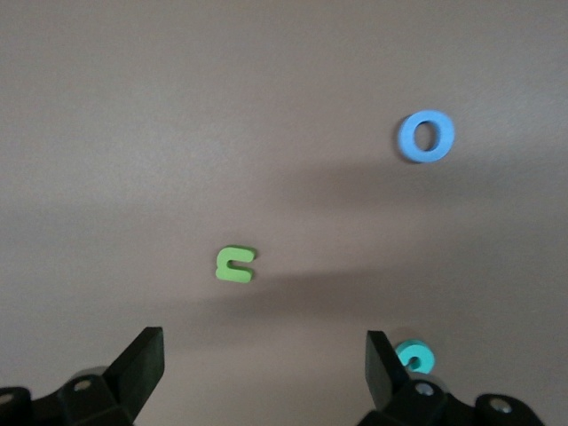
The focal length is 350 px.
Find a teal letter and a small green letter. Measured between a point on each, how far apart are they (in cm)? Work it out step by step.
Teal letter: at (415, 357), depth ≈ 23.9 cm
Small green letter: at (225, 263), depth ≈ 23.5 cm
Offset in the image plane ≈ 14.8 cm
Depth offset = 23.9 - 23.5 = 0.4 cm
Distance = sqrt(offset in the image plane^2 + depth offset^2) = sqrt(14.8^2 + 0.4^2) = 14.8 cm
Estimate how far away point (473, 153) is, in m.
0.224
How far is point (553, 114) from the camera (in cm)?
21.9
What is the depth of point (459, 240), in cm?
23.3
